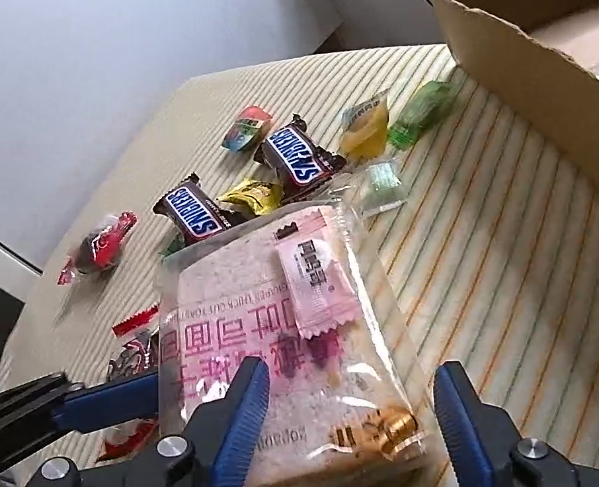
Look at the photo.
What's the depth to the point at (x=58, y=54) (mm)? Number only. 368
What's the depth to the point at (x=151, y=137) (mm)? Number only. 413
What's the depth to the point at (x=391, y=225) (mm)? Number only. 179
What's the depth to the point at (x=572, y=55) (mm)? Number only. 168
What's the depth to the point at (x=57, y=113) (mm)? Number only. 389
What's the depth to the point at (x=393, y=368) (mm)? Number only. 115
